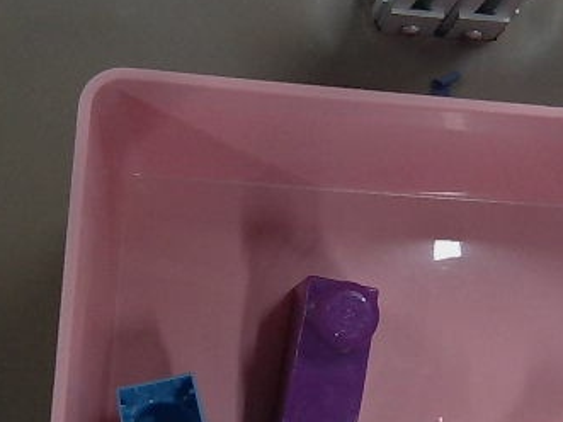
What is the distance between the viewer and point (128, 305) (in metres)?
0.357

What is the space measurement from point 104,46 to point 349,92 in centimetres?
15.1

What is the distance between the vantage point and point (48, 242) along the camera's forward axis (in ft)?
1.179

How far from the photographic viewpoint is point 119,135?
1.041ft

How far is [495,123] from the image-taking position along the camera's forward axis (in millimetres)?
301

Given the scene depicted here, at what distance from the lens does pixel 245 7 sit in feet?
1.307

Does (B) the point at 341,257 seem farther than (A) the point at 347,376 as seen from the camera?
Yes

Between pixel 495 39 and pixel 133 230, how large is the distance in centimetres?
20.9

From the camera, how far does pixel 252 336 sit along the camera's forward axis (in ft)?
1.187

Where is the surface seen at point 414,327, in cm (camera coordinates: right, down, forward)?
(6.3, 5.5, 37.4)

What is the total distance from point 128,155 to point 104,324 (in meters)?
0.074

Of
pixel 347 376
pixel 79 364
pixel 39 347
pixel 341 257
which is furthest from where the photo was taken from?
pixel 341 257

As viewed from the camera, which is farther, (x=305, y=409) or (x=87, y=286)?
(x=305, y=409)

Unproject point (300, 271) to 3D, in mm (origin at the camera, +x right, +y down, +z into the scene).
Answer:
(9, 29, 372)

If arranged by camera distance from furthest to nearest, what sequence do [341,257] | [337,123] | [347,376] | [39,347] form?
[341,257], [39,347], [347,376], [337,123]

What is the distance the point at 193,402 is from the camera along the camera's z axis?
269 mm

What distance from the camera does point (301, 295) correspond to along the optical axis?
338 millimetres

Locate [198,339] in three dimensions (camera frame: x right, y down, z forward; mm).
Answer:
(-38, 59, 358)

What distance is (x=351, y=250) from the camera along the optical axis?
378mm

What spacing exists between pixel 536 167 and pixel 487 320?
3.15 inches

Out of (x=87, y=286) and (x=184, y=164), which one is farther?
(x=184, y=164)

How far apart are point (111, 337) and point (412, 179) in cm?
15.5

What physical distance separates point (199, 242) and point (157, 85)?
0.107 m
